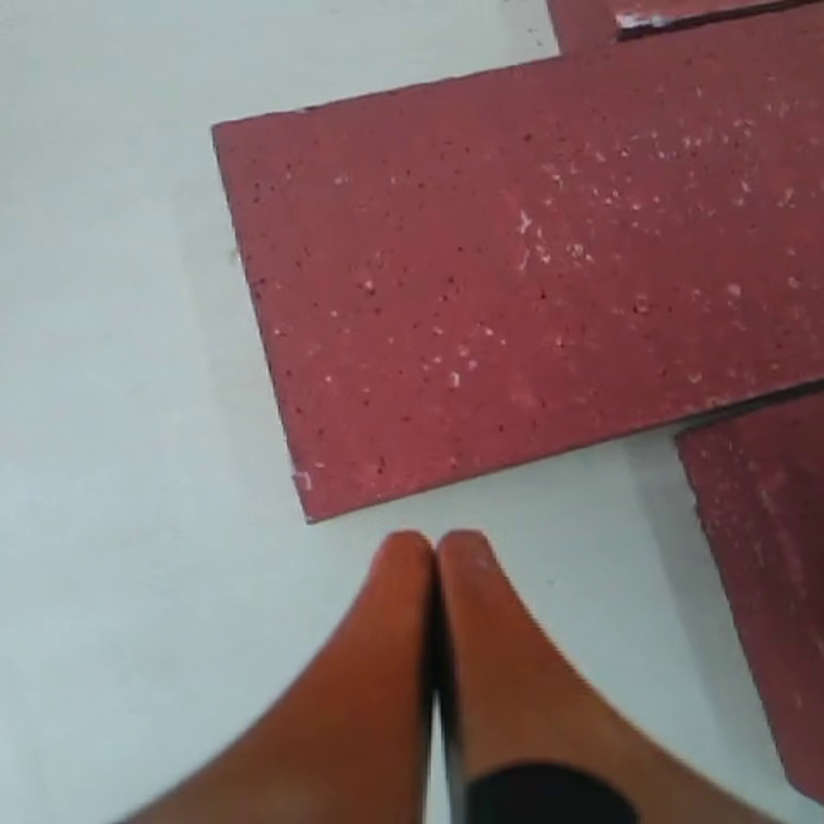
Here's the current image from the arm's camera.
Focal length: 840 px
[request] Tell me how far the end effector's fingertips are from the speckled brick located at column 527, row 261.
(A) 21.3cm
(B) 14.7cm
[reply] B
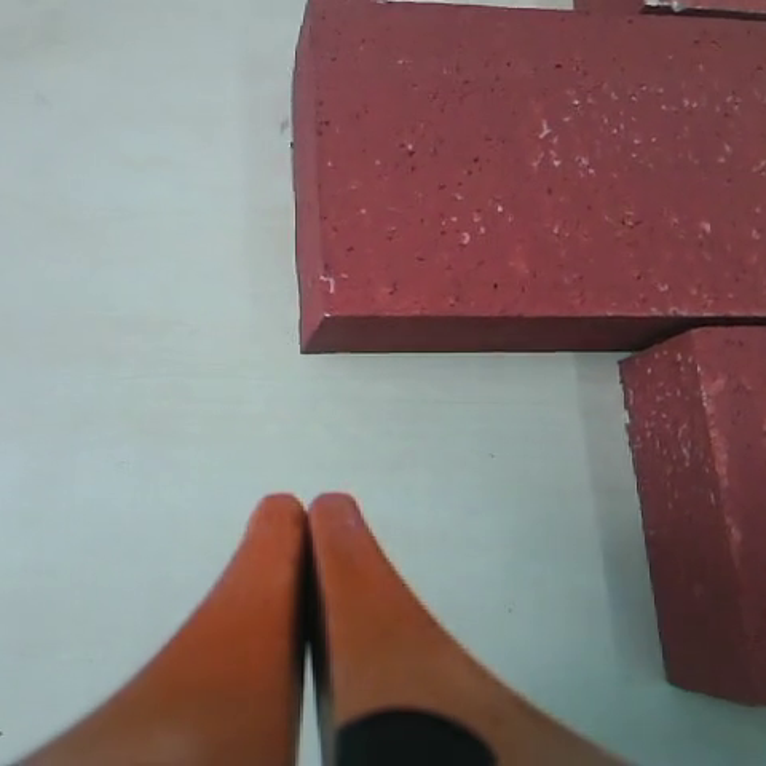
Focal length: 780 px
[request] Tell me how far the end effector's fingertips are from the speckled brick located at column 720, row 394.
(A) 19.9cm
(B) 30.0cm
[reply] A
